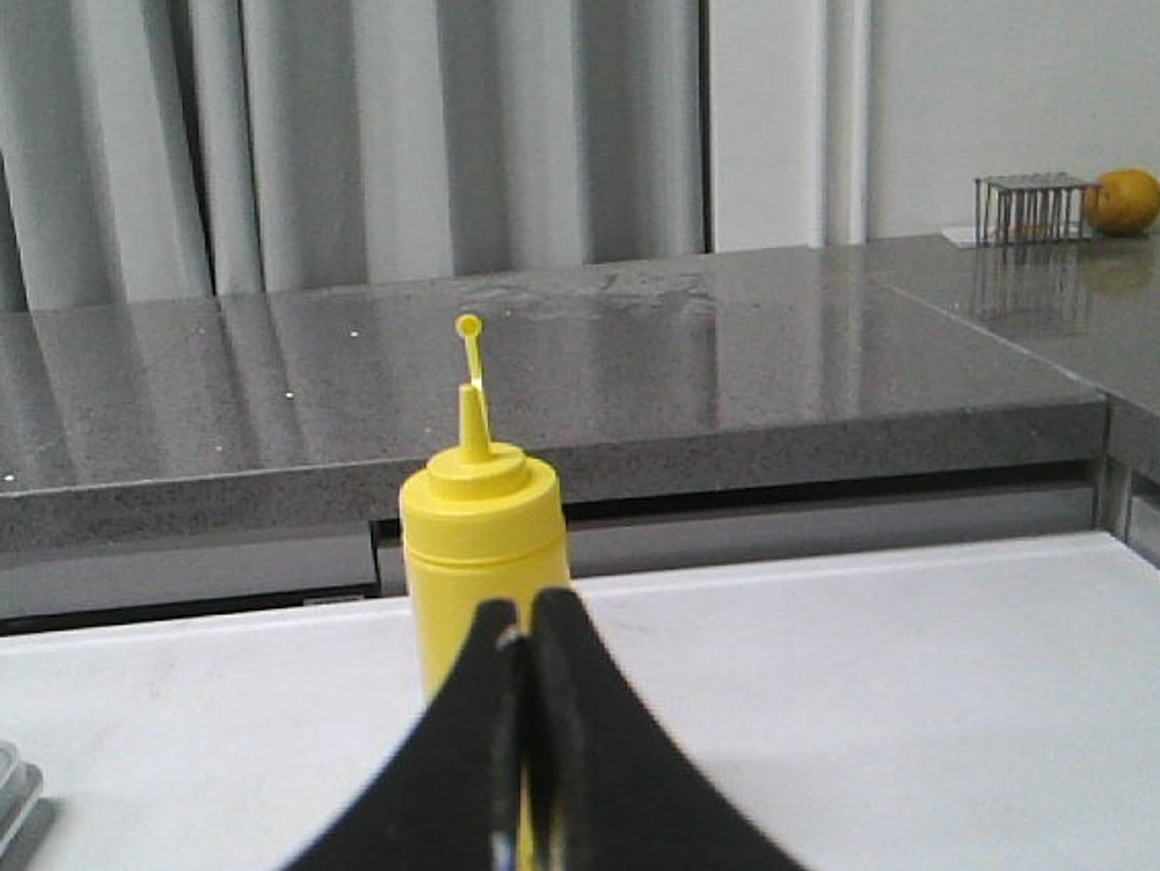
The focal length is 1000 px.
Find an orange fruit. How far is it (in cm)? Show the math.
Location: (1122, 203)
Edges: (1122, 171), (1122, 234)
Span in pixels = 234 − 171 = 63 px
Real span ≈ 6.1 cm
Distance from the camera = focal length × real span / span in pixels = 1000 × 6.1 / 63 = 96.8 cm
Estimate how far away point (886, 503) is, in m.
0.62
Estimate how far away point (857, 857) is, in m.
0.39
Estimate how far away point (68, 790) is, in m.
0.48
